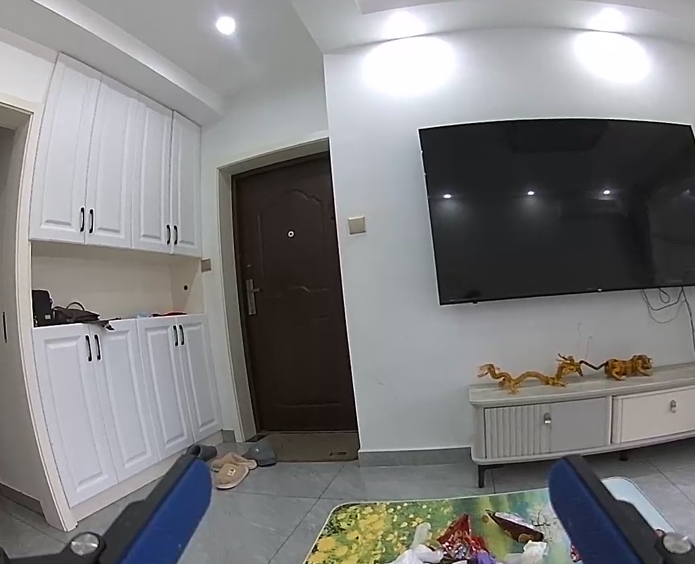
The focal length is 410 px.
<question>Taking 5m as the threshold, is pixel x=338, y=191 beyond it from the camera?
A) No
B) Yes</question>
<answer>A) No</answer>
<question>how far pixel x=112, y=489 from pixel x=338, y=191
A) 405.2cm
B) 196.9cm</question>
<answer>B) 196.9cm</answer>
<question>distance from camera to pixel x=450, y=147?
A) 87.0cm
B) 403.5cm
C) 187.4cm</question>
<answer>C) 187.4cm</answer>
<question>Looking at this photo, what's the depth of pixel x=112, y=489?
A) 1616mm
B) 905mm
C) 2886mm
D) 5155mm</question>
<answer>A) 1616mm</answer>
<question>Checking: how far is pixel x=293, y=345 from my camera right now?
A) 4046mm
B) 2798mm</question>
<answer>B) 2798mm</answer>
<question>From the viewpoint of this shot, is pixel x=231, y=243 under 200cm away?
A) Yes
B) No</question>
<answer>B) No</answer>
